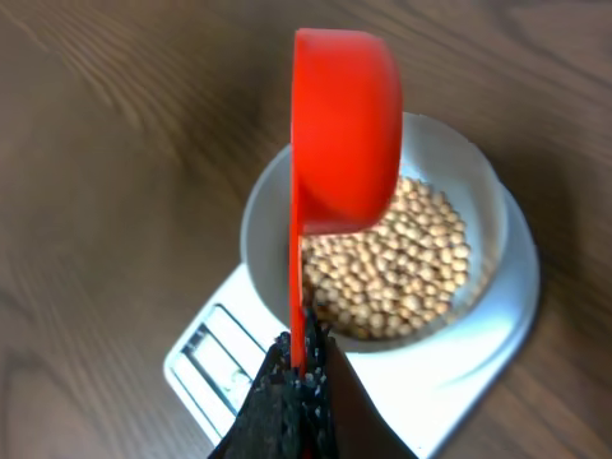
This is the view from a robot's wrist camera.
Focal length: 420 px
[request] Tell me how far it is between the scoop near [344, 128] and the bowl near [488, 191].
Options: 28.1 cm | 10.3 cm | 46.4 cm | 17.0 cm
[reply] 10.3 cm
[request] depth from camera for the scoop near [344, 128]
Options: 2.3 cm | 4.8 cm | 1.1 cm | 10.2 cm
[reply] 10.2 cm
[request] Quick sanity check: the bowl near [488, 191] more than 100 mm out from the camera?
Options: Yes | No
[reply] Yes
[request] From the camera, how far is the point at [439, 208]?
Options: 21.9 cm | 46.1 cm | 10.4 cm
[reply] 21.9 cm
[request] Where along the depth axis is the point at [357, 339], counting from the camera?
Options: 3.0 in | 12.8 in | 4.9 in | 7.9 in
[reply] 7.9 in
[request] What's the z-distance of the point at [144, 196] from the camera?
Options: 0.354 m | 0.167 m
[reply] 0.354 m
